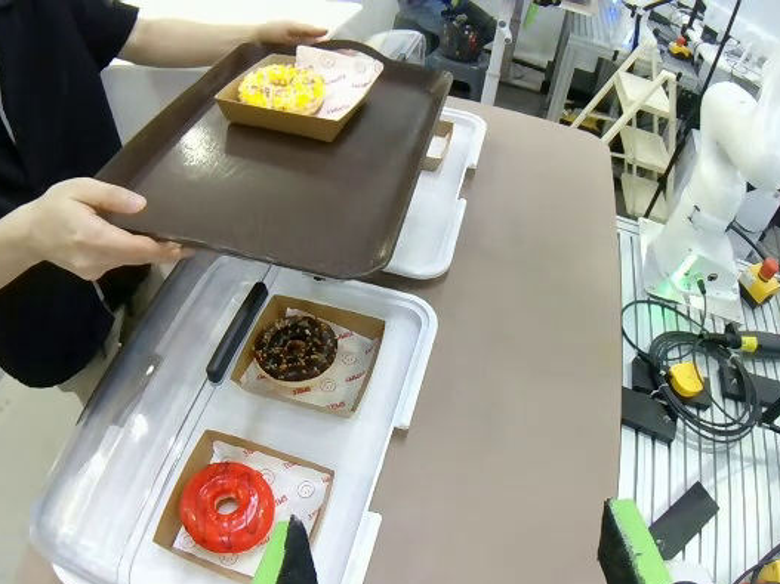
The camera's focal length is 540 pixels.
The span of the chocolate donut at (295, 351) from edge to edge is 9.3 centimetres.
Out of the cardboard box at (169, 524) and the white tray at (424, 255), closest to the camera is the cardboard box.
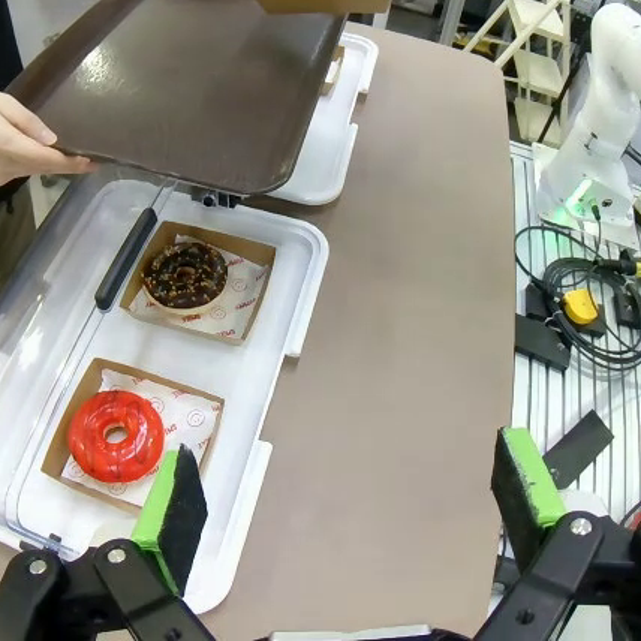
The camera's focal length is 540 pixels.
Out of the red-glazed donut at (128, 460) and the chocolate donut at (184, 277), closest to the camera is the red-glazed donut.
